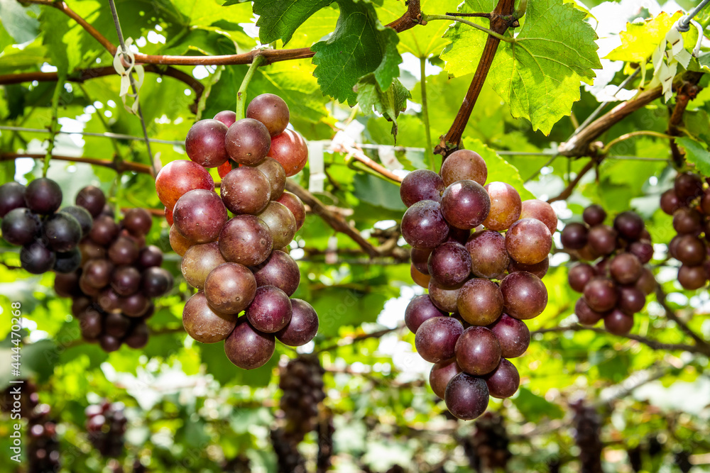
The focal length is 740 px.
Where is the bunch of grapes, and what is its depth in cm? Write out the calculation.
Location: (245, 236)
Edge pixels: (232, 113), (247, 368)
Size in pixels = sqrt((247 - 232)^2 + (368 - 113)^2) = 255 px
Real size ≈ 11.8 cm
Depth = focal length * real size / size in pixels = 740 * 11.8 / 255 = 34.2 cm
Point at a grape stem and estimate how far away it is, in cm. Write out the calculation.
Location: (53, 123)
Edge pixels: (45, 176), (62, 73)
Size in pixels = sqrt((62 - 45)^2 + (176 - 73)^2) = 104 px
Real size ≈ 7.3 cm
Depth = focal length * real size / size in pixels = 740 * 7.3 / 104 = 51.9 cm
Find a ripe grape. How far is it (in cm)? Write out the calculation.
Location: (181, 181)
Edge pixels: (155, 189), (208, 172)
Size in pixels = sqrt((208 - 155)^2 + (189 - 172)^2) = 56 px
Real size ≈ 2.6 cm
Depth = focal length * real size / size in pixels = 740 * 2.6 / 56 = 34.4 cm
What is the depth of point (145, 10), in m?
0.54
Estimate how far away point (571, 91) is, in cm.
40.7
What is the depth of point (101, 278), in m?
0.57
